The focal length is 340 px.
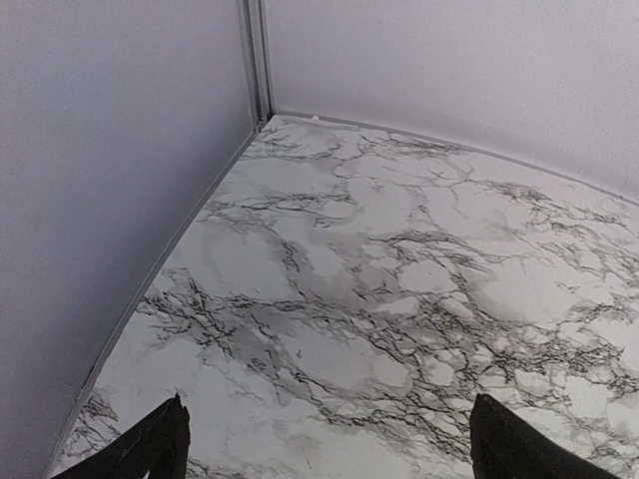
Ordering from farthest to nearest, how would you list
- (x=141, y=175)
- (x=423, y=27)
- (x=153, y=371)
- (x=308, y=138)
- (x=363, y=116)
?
(x=363, y=116), (x=308, y=138), (x=423, y=27), (x=141, y=175), (x=153, y=371)

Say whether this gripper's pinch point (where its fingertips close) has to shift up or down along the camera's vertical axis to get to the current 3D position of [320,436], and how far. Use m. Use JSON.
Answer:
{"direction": "down", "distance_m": 0.093}

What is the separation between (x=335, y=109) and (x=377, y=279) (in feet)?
1.054

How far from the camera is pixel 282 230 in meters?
0.361

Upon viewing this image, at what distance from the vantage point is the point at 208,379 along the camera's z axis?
258mm

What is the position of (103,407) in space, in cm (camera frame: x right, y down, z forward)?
(-20.0, 14.5, 23.4)

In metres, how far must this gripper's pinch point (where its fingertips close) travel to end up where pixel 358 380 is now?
0.178

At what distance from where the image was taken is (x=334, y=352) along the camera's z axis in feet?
0.904

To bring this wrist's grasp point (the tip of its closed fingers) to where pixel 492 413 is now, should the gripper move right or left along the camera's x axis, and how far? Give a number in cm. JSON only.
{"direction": "right", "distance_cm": 4.6}

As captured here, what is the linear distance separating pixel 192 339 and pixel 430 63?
452 millimetres

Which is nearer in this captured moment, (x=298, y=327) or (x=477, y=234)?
(x=298, y=327)

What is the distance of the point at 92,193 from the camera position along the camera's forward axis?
0.268 metres

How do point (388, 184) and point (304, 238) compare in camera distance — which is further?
point (388, 184)

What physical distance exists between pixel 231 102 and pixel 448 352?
0.451 meters

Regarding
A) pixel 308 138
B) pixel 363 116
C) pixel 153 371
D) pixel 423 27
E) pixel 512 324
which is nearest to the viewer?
pixel 153 371

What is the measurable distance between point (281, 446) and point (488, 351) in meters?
0.195

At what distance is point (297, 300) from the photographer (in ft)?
1.007

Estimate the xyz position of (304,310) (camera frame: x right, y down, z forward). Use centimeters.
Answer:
(-2.0, 5.8, 30.1)

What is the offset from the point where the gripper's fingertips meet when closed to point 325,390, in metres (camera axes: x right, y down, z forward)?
(-0.001, 0.063, 0.162)

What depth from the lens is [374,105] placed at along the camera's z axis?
48.9 centimetres

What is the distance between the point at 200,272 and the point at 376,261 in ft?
0.588

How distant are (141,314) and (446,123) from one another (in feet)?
1.578

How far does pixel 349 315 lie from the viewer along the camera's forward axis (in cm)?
29.7

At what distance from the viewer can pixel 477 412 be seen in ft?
0.288

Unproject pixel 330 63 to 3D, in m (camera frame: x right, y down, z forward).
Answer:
(0.008, -0.276, 0.458)

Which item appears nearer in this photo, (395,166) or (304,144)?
(395,166)

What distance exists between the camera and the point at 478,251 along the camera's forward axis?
0.340 meters
